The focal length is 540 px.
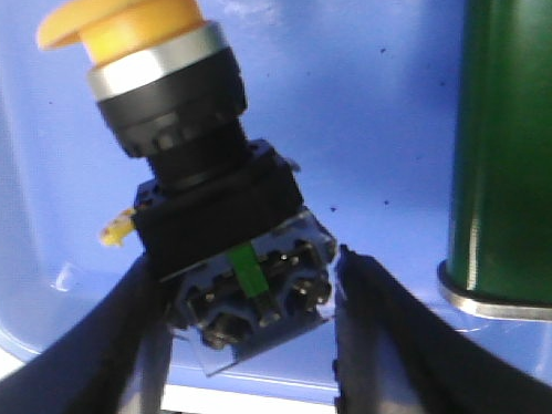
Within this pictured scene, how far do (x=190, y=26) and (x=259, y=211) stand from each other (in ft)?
0.126

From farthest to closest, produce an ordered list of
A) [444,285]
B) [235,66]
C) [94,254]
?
1. [94,254]
2. [444,285]
3. [235,66]

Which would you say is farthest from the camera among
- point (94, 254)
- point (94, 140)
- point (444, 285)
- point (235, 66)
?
point (94, 254)

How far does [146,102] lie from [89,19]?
0.018 meters

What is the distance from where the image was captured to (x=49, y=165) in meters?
0.254

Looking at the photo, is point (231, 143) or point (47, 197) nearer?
point (231, 143)

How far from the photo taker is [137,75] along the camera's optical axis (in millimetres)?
98

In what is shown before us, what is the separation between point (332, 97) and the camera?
0.708ft

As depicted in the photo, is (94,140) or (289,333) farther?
(94,140)

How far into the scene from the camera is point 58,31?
0.098 meters

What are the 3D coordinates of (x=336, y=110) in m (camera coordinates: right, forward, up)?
(0.025, 0.218, 0.039)

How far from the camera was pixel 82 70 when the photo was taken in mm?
230

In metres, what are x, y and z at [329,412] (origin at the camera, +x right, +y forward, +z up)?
(0.027, 0.289, -0.104)

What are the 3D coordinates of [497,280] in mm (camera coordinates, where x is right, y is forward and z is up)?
(64, 165, -21)

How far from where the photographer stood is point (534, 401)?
70 mm

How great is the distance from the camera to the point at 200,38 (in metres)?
0.100

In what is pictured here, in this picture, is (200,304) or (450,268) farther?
(450,268)

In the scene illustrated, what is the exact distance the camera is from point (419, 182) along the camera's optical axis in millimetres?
225

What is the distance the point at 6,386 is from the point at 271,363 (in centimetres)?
19.7

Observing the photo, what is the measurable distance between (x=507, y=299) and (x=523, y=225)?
2.4cm

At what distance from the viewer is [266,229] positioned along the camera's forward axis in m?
0.109

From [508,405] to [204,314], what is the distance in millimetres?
62
